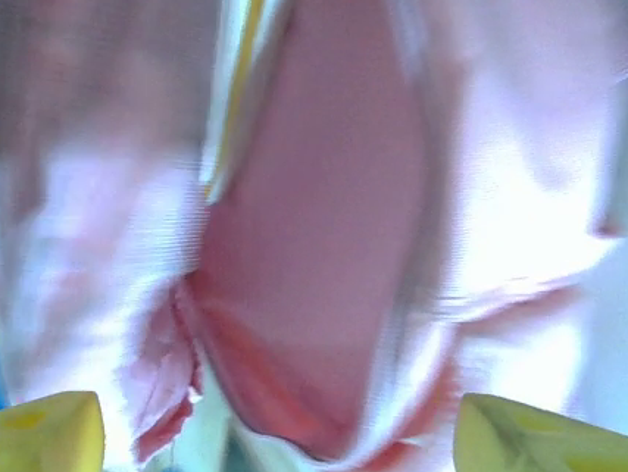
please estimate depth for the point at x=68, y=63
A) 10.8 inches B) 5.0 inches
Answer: B
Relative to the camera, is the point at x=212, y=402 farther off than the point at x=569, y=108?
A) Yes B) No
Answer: A
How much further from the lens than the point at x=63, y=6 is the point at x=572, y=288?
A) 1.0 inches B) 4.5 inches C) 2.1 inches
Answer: C
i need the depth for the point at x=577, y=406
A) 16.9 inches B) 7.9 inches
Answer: B
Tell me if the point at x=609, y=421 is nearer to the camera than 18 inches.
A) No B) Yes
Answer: B
